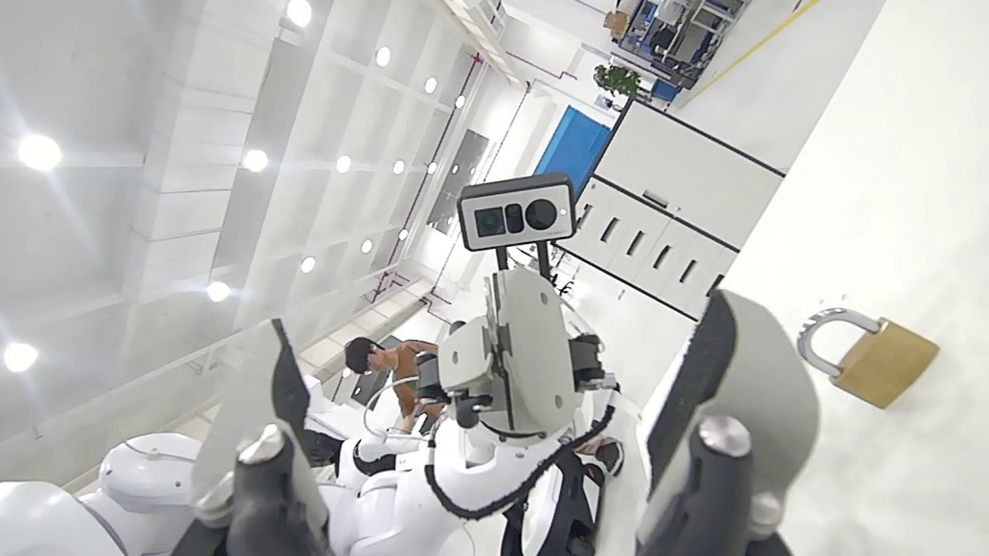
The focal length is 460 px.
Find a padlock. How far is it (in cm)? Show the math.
Pixel: (884, 364)
Opposite edges: (844, 389), (880, 318)
Size in pixels = sqrt((880 - 844)**2 + (389 - 318)**2) = 80 px
Real size ~ 4.2 cm
Depth = focal length * real size / size in pixels = 460 * 4.2 / 80 = 24.1 cm
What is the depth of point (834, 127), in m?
0.450
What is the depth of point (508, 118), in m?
6.071
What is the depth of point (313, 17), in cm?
381.0
